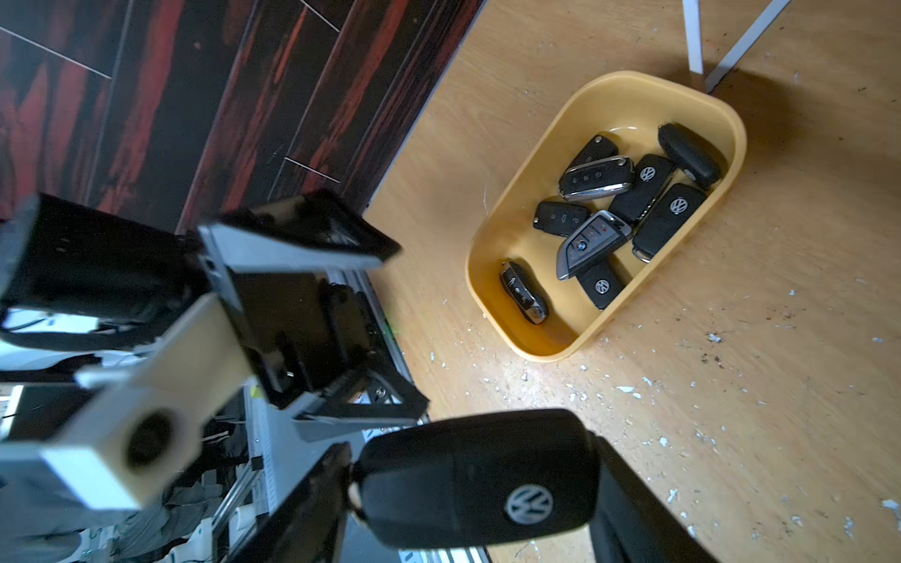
**How much is the width of the car key at [605, 233] in cm? Say it as you would aloud.**
Four centimetres

**How much distance separates the camera from the car key at [605, 233] in cm? Say it as you would aloud.**
Thirty centimetres

